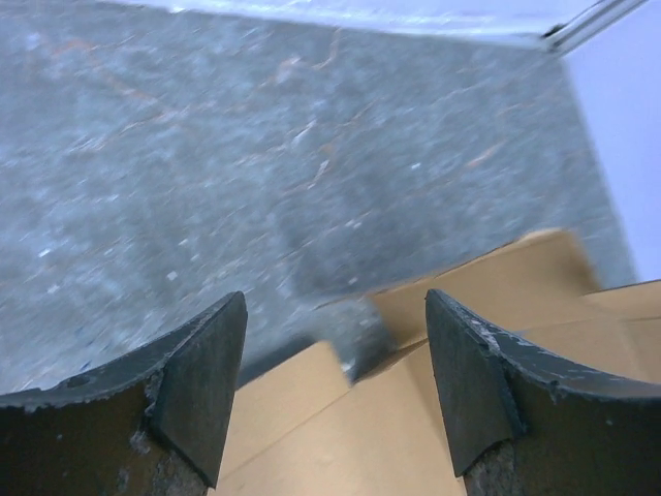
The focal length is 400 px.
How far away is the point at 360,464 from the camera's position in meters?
0.329

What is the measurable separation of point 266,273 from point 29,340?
16.1 cm

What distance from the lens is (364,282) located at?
0.369 meters

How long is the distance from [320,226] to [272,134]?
0.302 ft

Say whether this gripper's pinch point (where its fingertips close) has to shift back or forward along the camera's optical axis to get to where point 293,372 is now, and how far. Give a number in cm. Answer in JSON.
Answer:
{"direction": "forward", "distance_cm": 17.0}

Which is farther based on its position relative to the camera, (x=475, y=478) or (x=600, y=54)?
(x=600, y=54)

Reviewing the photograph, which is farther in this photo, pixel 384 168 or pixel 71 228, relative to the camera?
pixel 384 168

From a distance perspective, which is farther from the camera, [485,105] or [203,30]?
[485,105]

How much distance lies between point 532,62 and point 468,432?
63.5 centimetres

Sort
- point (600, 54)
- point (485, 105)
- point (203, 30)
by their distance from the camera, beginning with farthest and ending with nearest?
point (600, 54) → point (485, 105) → point (203, 30)

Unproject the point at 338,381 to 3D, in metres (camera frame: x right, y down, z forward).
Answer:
(0.001, 0.112, 0.336)

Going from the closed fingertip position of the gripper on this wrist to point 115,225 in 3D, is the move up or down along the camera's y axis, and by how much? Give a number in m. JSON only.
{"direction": "up", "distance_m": 0.034}

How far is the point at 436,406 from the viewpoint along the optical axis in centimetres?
37.2

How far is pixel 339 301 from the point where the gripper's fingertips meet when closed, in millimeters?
206

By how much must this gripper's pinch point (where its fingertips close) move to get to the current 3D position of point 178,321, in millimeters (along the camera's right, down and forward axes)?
(-112, 34, 140)

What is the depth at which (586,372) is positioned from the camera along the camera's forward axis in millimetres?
77

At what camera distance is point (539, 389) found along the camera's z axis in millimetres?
65

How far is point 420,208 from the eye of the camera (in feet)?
1.384

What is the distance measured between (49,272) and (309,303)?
0.607ft

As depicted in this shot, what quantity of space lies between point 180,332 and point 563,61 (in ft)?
2.404

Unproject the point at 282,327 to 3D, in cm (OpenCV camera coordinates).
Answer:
(-4.4, 6.4, 32.4)

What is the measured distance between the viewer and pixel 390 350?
1.204ft

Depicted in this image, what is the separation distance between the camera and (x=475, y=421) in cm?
9.5

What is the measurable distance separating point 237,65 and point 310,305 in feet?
0.724

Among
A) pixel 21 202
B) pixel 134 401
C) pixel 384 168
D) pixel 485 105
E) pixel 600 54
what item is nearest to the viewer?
pixel 134 401

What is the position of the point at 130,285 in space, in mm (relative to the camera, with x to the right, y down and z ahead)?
(-144, 27, 279)

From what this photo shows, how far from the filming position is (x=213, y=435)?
4.27 inches
